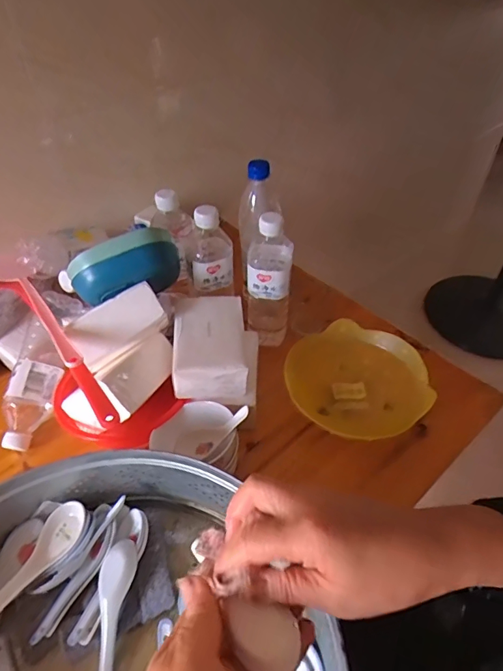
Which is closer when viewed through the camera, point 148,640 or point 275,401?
point 148,640

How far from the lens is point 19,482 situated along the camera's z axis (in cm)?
44.0

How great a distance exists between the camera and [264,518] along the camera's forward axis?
307 millimetres

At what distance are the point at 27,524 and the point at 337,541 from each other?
36.5cm

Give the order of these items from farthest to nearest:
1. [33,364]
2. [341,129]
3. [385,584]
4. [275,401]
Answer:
[341,129] > [275,401] > [33,364] > [385,584]

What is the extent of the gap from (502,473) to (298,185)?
1299 millimetres

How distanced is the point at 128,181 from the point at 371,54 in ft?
1.435

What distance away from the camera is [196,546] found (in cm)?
36.0

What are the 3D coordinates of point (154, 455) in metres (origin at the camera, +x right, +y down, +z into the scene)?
(-0.098, 0.121, 0.456)

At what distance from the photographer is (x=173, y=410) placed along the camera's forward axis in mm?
561

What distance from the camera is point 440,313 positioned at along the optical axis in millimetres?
1629

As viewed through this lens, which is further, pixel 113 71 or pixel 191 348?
pixel 113 71

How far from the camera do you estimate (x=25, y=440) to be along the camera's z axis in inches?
22.61

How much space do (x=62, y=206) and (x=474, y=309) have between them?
138.6cm

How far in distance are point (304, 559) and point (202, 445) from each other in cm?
27.5

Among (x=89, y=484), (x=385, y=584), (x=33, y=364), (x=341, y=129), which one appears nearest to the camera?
(x=385, y=584)

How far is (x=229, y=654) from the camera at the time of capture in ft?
0.926

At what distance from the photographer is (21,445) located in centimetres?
57.2

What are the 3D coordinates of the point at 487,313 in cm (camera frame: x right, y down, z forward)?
(83.1, -7.9, 159.6)

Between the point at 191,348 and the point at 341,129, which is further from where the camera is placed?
the point at 341,129

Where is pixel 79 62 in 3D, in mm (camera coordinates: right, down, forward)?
(-237, -377, 624)

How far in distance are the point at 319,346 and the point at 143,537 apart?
34.2cm

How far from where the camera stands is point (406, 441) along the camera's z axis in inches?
23.34
